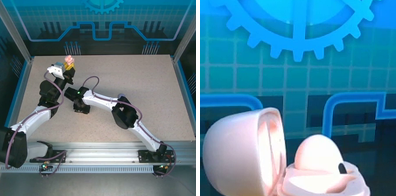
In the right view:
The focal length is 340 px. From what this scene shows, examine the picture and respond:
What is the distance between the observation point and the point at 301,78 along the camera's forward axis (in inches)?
20.69

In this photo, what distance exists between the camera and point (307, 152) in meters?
0.086

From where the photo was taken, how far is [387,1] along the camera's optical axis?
0.555 meters

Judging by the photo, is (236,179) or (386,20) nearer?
(236,179)

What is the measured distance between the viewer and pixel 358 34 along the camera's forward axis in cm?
54.7

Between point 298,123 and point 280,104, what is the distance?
1.69 inches

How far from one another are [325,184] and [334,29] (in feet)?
1.549

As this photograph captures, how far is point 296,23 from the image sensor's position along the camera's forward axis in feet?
1.657

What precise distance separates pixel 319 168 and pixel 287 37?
0.433 m

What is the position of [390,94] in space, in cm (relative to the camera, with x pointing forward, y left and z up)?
(59.4, -16.3, 0.7)

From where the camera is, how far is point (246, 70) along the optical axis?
491 mm

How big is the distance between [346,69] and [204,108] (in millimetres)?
228

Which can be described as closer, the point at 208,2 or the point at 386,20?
the point at 208,2

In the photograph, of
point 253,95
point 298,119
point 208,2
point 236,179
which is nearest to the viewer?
point 236,179

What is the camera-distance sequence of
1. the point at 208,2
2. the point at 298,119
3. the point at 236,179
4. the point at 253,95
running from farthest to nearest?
the point at 298,119 → the point at 253,95 → the point at 208,2 → the point at 236,179

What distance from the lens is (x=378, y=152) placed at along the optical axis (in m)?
0.610

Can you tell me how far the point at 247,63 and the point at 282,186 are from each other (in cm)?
42.9

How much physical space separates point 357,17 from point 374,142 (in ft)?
0.723

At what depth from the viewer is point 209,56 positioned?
18.46 inches

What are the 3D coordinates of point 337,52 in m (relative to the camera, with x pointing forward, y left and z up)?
(0.539, -0.064, 0.073)

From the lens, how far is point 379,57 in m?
0.571

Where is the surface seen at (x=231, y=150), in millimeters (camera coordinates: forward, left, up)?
(75, 15, -11)
